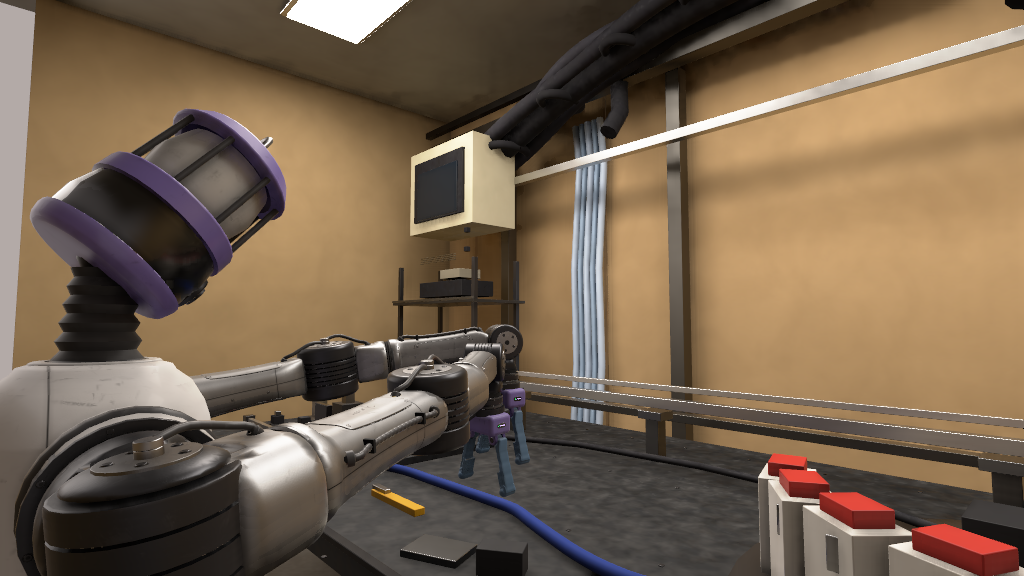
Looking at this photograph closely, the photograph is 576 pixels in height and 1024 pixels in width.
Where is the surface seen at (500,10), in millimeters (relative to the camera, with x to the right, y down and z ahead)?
(-64, -1553, 2973)

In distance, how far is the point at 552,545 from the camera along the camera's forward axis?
1115mm

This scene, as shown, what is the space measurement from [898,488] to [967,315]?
3.128 ft

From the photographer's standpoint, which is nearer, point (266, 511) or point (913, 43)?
point (266, 511)

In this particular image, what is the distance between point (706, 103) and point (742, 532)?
7.724ft

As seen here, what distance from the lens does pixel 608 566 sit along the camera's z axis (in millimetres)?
965

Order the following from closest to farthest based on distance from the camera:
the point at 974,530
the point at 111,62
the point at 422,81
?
the point at 974,530 → the point at 111,62 → the point at 422,81

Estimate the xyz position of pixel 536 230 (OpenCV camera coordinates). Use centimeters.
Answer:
(17.6, -41.2, 380.7)

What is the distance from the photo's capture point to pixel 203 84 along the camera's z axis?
131.93 inches

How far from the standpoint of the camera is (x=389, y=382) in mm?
602

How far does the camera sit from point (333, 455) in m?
0.401

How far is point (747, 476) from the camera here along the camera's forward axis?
151.9 centimetres

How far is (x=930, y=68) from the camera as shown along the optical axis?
1.936 meters

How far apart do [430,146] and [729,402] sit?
3.099 metres

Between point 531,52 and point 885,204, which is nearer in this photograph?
point 885,204

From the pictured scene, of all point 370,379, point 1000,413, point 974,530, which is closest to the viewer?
point 370,379

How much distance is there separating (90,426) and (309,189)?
12.027 feet

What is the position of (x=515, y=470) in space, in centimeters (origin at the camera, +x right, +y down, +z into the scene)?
(1.1, 58.6, 170.6)

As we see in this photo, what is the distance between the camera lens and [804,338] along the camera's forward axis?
246.7 centimetres

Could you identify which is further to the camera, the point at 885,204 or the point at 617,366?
the point at 617,366

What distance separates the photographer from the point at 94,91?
297.7 centimetres

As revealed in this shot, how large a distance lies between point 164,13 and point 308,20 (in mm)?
813

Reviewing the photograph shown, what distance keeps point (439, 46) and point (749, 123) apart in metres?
1.919
